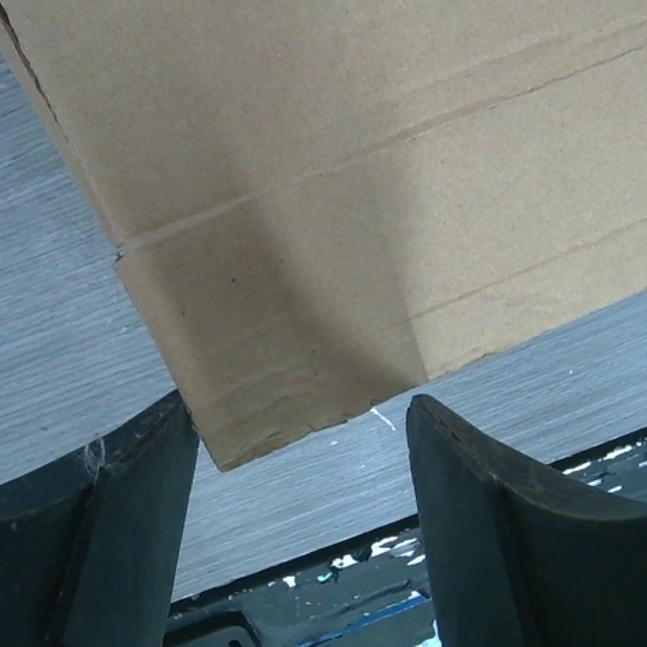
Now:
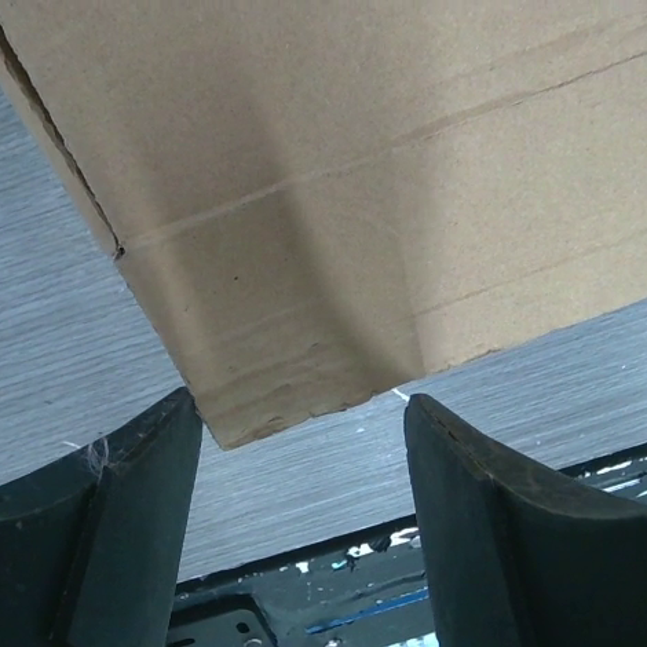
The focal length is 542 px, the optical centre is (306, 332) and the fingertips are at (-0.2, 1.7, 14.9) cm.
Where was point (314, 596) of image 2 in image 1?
[303, 611]
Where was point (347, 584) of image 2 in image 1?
[334, 597]
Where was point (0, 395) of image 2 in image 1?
[0, 424]
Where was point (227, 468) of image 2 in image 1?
[213, 485]
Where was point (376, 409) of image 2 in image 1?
[357, 422]
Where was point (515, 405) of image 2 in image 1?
[476, 412]
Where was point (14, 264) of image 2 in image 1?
[12, 302]
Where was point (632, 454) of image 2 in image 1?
[590, 455]
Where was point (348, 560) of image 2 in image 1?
[333, 572]
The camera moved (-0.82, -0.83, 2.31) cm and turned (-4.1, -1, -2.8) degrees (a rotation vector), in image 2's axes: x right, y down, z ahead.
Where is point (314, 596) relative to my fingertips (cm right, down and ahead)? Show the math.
Match in image 1: (303, 611)
Lens distortion: small
Corrected for the turn = (303, 611) rotated by (4.1, 1, 2.8) degrees = (300, 563)
Disparity in y = 563 - 596 = -33 px
Pixels from centre = 563 - 332 = 231 px
Depth = (focal length * move down - pixels from centre * move ahead) / disparity = (542 * (-0.83) - 231 * 2.31) / (-33) = (-449.86 - 533.61) / (-33) = -983.47 / (-33) = 29.8 cm
Right of the camera = (x - centre x) * depth / focal length = (314 - 306) * 29.8 / 542 = 0.4 cm
Down from the camera = (y - centre y) * depth / focal length = (596 - 332) * 29.8 / 542 = 14.5 cm
Offset = (right, down, depth) - fingertips = (0.4, 14.5, 29.8) - (-0.2, 1.7, 14.9) = (0.6, 12.8, 14.9) cm
Between the fingers? no
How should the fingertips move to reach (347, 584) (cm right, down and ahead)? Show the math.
Match in image 1: (334, 597)
Lens distortion: small
Corrected for the turn = (334, 597) rotated by (4.1, 1, 2.8) degrees = (331, 552)
Disparity in y = 552 - 584 = -32 px
Pixels from centre = 552 - 332 = 220 px
Depth = (focal length * move down - pixels from centre * move ahead) / disparity = (542 * (-0.83) - 220 * 2.31) / (-32) = (-449.86 - 508.2) / (-32) = -958.06 / (-32) = 29.9 cm
Right of the camera = (x - centre x) * depth / focal length = (347 - 306) * 29.9 / 542 = 2.3 cm
Down from the camera = (y - centre y) * depth / focal length = (584 - 332) * 29.9 / 542 = 13.9 cm
Offset = (right, down, depth) - fingertips = (2.3, 13.9, 29.9) - (-0.2, 1.7, 14.9) = (2.5, 12.2, 15.0) cm
Between the fingers? no
